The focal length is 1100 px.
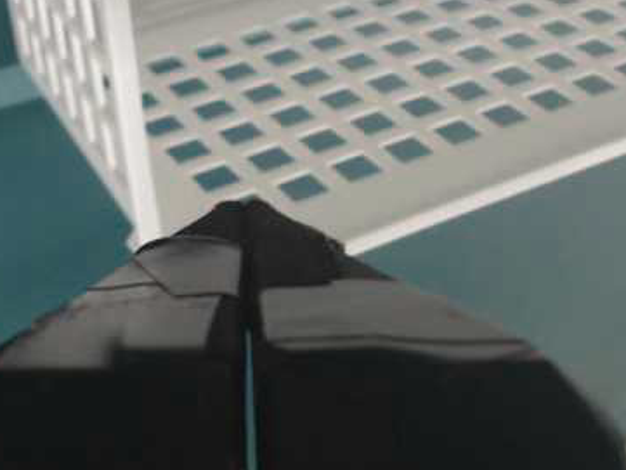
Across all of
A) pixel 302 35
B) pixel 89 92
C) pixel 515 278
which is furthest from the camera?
pixel 515 278

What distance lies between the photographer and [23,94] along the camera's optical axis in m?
0.34

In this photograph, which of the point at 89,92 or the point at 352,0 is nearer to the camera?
the point at 89,92

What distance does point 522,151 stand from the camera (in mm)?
281

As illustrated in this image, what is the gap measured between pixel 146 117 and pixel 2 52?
0.185ft

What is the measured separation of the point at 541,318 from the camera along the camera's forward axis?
1.560 feet

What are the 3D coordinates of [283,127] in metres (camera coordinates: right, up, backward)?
(-0.008, 0.029, -0.297)

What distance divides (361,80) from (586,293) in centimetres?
20.9

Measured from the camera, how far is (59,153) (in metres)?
0.35

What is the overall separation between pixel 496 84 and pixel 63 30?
120mm

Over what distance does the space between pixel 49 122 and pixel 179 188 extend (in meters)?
0.09

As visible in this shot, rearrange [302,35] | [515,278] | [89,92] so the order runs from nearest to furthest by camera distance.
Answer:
[89,92]
[302,35]
[515,278]

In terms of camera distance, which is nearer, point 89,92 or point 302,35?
point 89,92

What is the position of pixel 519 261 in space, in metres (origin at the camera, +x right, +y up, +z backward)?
(0.083, -0.010, -0.455)

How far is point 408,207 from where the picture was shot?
0.869ft

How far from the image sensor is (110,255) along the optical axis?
0.38 meters

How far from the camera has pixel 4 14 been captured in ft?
1.06

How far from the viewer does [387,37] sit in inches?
13.14

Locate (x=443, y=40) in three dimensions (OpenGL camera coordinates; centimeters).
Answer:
(3.9, 5.9, -33.7)

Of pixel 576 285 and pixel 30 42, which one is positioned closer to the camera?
pixel 30 42

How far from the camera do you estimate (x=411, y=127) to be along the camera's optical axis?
29.2cm

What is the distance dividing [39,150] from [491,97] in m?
0.14

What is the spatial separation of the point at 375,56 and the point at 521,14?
0.06m
